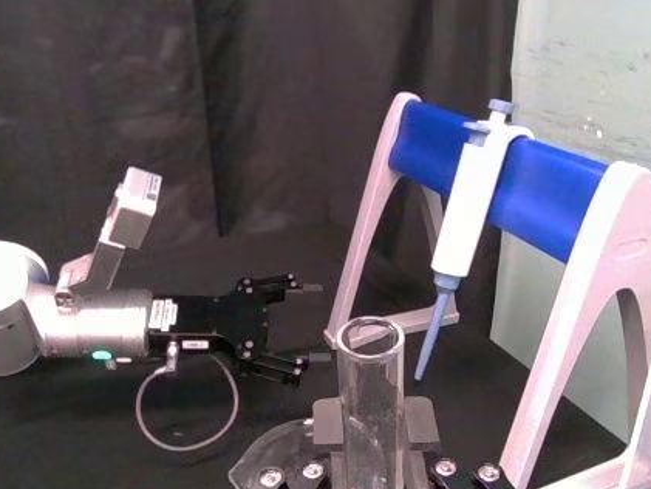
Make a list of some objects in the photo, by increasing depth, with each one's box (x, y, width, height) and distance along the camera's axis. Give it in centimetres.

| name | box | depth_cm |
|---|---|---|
| white pipette | [414, 99, 116, 283] | 45.1 |
| clear plastic pipette tip | [414, 292, 38, 90] | 49.3 |

